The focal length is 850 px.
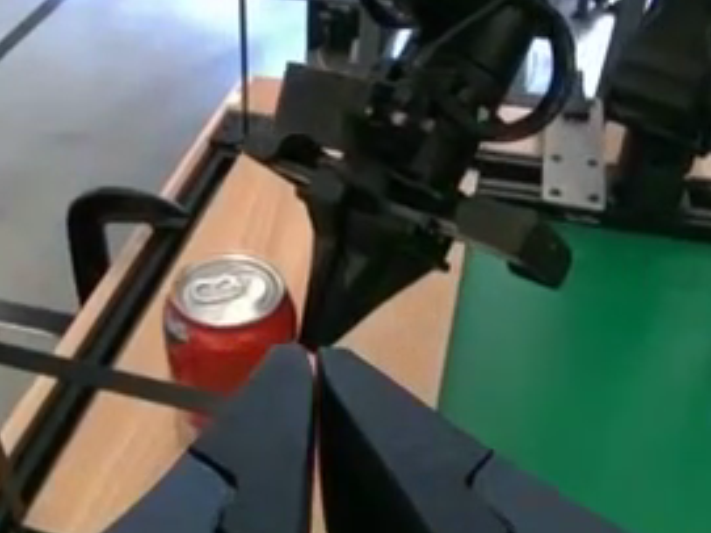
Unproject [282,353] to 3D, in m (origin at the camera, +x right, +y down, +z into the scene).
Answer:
(-0.009, 0.010, 0.103)

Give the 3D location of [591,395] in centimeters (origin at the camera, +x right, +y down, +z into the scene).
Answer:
(15.7, 8.7, 61.0)

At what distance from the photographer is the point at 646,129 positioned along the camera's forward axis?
2.273ft

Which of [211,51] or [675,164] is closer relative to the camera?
[675,164]

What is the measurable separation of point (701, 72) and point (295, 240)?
319 mm

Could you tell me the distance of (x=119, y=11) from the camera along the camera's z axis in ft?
10.46

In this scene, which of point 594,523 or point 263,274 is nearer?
point 594,523

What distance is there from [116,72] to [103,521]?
2.57 m

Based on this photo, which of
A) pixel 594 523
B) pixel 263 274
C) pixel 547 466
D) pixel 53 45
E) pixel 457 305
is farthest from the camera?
pixel 53 45

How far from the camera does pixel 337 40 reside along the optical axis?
2.75 m

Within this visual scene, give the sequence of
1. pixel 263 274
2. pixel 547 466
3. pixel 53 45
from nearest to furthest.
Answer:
pixel 263 274 < pixel 547 466 < pixel 53 45

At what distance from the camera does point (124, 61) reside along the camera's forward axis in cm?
286.1

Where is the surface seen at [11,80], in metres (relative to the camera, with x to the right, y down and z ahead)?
(-1.162, -0.630, 2.722)

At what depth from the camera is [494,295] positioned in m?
0.68

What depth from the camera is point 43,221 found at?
2.10m

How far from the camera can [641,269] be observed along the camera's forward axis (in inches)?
28.34

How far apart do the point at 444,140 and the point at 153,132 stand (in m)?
2.20

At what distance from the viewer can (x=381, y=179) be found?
0.41m

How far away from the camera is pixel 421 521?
0.214ft

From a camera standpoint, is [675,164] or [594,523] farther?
[675,164]

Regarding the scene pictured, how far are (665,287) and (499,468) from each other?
0.67 meters
